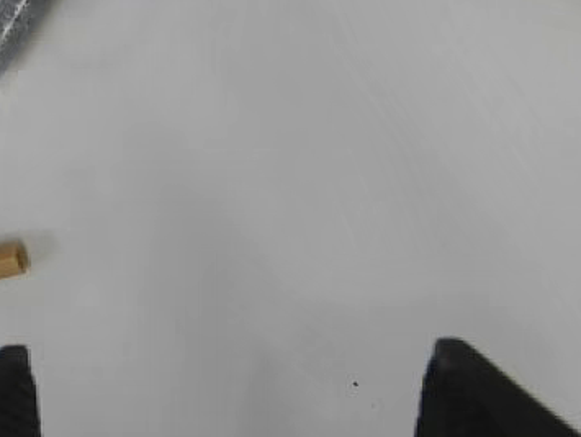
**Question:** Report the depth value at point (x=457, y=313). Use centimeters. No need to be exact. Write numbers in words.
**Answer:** Thirty-one centimetres

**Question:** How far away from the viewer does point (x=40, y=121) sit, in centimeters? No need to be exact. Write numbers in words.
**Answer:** Twenty-nine centimetres

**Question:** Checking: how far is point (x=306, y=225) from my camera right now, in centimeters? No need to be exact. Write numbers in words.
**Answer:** Thirty centimetres

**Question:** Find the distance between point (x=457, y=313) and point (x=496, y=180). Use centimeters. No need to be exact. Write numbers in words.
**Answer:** Five centimetres

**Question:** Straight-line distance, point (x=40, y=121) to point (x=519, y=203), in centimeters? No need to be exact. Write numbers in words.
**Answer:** Eighteen centimetres

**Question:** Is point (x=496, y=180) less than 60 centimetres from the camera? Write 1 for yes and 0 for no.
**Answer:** 1

